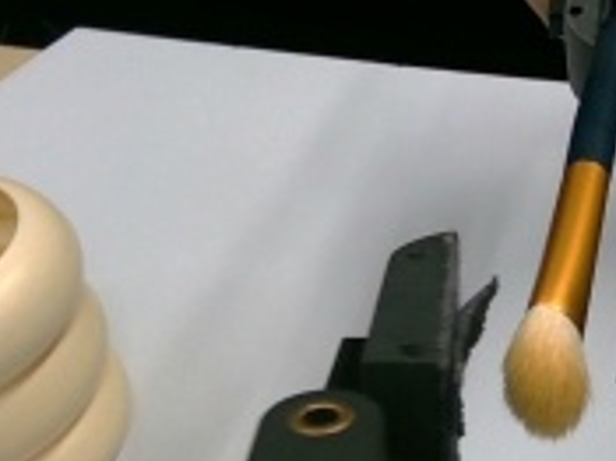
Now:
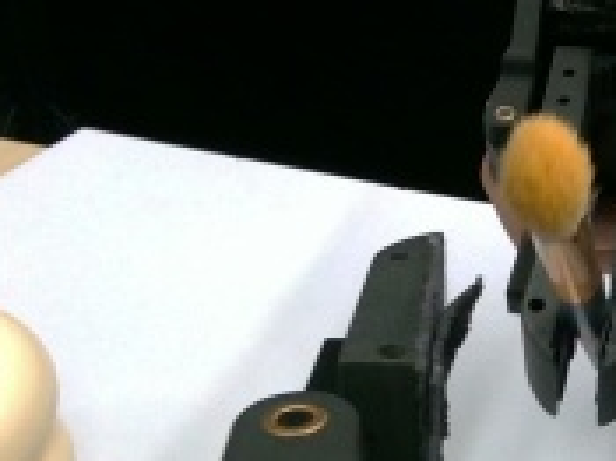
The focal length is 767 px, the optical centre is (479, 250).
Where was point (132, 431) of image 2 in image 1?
[157, 303]
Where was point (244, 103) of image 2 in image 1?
[236, 4]
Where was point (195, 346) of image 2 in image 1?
[209, 225]
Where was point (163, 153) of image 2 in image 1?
[158, 47]
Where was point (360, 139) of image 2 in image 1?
[357, 32]
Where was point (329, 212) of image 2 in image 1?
[328, 94]
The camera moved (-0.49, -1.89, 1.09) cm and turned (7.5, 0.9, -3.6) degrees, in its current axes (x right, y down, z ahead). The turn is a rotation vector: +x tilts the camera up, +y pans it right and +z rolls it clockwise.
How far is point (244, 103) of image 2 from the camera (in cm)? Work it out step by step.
Same point in image 1: (236, 4)
Lens distortion: small
Corrected for the turn = (236, 4) rotated by (-7.5, -0.9, 3.6) degrees = (243, 95)
Disparity in y = 95 - 103 = -8 px, too small to triangulate
Depth ≈ 139.0 cm
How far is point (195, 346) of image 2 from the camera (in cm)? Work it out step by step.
Same point in image 1: (209, 225)
Lens distortion: small
Corrected for the turn = (209, 225) rotated by (-7.5, -0.9, 3.6) degrees = (194, 308)
Disparity in y = 308 - 346 = -38 px
Pixels from centre = 308 - 250 = 58 px
Depth = (focal length × move down - pixels from centre × move ahead) / disparity = (767 × (-1.89) - 58 × 1.09) / (-38) = (-1449.63 - 63.22) / (-38) = -1512.85 / (-38) = 39.8 cm
